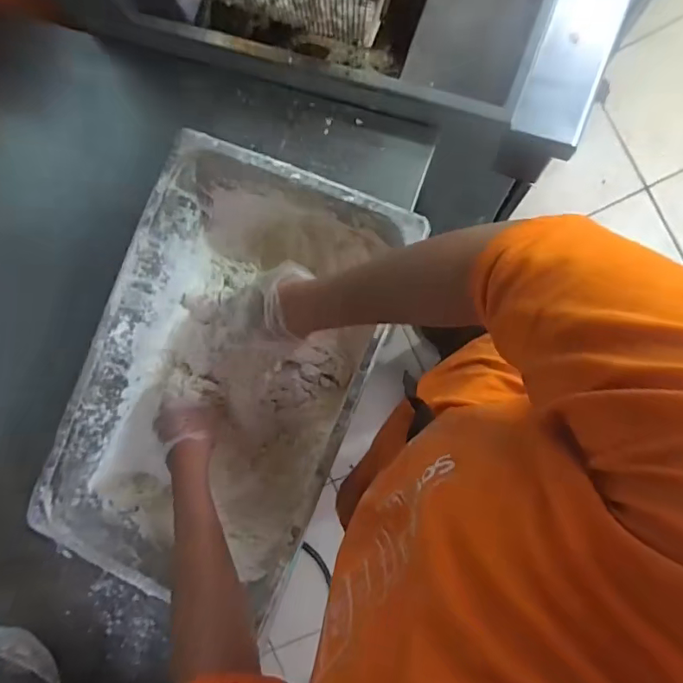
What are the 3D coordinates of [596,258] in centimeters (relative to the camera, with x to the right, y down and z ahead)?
(14.4, -4.7, 28.1)

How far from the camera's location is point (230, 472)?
693 millimetres

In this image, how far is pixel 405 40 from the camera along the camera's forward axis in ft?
2.557

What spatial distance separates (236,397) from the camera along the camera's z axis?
2.273ft

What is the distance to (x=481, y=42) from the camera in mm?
734

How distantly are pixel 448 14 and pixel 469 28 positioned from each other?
39 mm

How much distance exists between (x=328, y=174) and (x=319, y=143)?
0.150 ft

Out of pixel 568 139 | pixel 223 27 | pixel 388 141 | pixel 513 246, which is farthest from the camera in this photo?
pixel 223 27

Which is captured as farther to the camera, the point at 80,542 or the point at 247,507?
the point at 247,507

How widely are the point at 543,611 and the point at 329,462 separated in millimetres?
372

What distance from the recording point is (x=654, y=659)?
0.155 m

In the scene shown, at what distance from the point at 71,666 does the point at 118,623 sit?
9.4 centimetres

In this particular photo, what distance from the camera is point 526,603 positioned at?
20.8 cm

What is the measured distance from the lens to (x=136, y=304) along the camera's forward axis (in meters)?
0.628

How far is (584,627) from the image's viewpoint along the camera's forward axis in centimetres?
18.0

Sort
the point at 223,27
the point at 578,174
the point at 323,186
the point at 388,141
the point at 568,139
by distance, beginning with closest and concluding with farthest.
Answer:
the point at 323,186 → the point at 568,139 → the point at 388,141 → the point at 223,27 → the point at 578,174

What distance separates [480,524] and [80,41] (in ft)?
3.087

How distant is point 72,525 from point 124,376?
19.2cm

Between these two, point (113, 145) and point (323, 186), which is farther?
point (113, 145)

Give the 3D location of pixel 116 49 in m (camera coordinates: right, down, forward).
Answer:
(-0.399, -0.516, 0.889)

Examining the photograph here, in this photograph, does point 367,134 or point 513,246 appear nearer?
point 513,246

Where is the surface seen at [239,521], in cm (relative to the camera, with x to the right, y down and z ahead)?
(-14.4, 25.4, 68.8)

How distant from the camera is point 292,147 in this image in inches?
28.71
